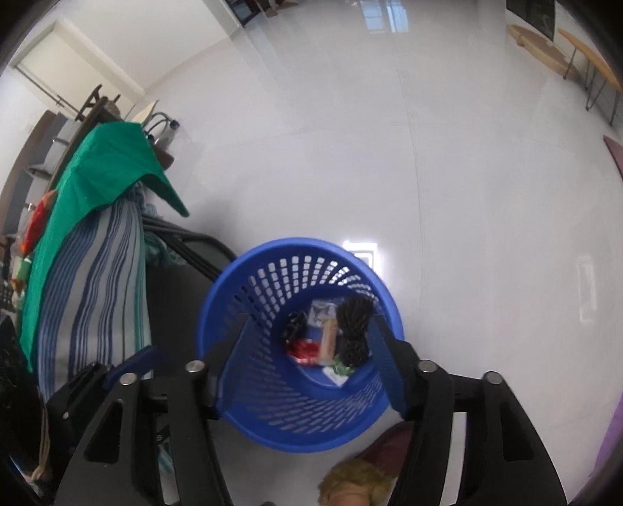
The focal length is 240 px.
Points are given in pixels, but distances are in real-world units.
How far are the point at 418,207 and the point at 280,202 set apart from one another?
34.1 cm

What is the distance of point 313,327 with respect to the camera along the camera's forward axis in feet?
1.406

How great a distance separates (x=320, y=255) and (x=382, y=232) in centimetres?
26.1

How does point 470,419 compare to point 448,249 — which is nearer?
point 470,419

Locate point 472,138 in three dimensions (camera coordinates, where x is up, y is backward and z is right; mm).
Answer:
(327, -487, 448)

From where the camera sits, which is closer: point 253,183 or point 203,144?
point 253,183

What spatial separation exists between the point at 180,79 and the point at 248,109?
138.8 centimetres

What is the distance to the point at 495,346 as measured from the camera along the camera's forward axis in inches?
13.71

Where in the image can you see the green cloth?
(97, 175)

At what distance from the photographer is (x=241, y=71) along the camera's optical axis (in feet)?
3.374

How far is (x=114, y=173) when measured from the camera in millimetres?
186

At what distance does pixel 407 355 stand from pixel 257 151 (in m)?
0.759

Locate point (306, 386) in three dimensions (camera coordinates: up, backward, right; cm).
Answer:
(-22.8, -38.4, -0.4)

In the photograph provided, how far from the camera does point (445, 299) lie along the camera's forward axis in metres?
0.415

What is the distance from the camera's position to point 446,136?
20.23 inches

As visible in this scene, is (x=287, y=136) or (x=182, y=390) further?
(x=287, y=136)

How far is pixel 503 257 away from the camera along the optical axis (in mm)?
391

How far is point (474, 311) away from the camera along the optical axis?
1.267 feet
